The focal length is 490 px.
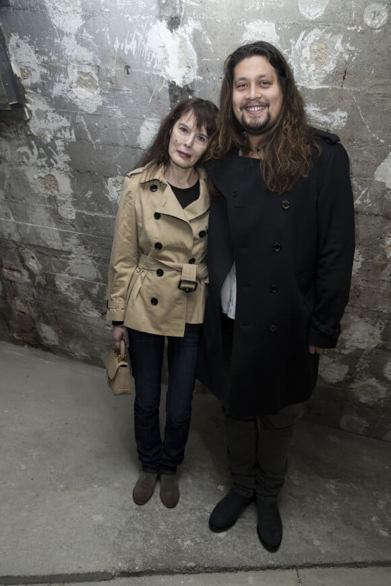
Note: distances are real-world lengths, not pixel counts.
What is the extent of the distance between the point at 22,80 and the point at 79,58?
0.38 metres

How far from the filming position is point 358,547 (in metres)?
2.12

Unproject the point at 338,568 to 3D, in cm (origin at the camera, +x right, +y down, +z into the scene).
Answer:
(60, 116, 204)

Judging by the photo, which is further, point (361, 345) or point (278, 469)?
point (361, 345)

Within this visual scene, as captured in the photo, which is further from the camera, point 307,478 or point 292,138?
point 307,478

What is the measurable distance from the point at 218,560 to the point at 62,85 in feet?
7.70

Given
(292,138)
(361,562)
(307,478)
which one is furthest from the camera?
(307,478)

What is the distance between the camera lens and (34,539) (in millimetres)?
2090

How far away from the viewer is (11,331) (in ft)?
11.3

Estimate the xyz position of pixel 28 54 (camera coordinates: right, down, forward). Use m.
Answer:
(-0.84, -1.21, 2.46)

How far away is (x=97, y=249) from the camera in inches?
114

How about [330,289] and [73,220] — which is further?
[73,220]

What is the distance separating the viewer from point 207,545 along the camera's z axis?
2.09 m

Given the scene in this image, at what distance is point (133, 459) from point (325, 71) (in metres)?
2.06

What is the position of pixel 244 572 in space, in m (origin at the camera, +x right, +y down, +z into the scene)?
(0.20, 1.15, 2.00)

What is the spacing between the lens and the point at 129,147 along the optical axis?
2.50 meters

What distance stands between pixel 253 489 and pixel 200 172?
1.41 meters

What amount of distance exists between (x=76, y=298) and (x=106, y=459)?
105 cm

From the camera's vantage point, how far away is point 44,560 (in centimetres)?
201

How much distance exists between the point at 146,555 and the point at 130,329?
95cm

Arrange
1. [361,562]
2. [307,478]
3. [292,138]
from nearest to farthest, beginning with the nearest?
[292,138], [361,562], [307,478]

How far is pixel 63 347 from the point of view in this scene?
11.0 feet

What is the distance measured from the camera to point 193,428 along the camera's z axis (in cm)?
279
